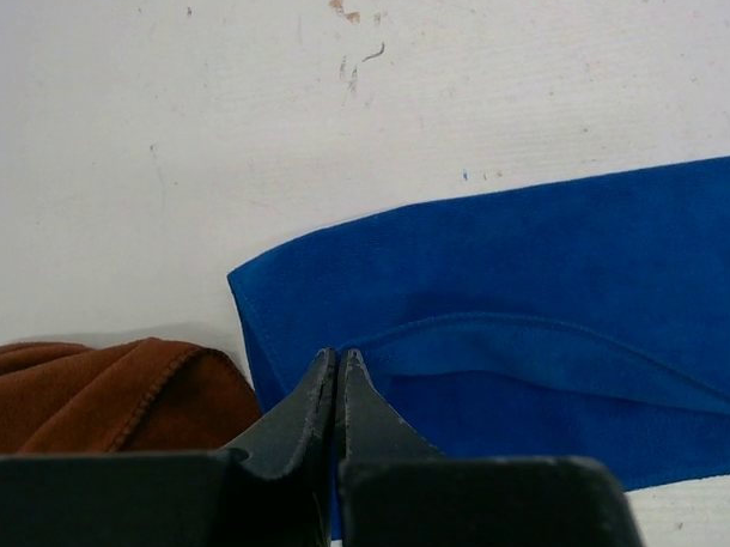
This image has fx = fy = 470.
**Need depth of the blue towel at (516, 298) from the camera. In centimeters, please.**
Close to 23.8 centimeters.

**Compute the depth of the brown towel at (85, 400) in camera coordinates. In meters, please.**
About 0.210 meters.

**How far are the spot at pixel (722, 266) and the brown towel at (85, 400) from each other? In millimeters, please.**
Just about 312 millimeters.

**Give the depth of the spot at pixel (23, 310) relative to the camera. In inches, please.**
10.7 inches or so.

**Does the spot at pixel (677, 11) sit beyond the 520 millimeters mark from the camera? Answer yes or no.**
No.

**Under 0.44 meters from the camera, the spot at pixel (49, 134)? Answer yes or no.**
Yes.

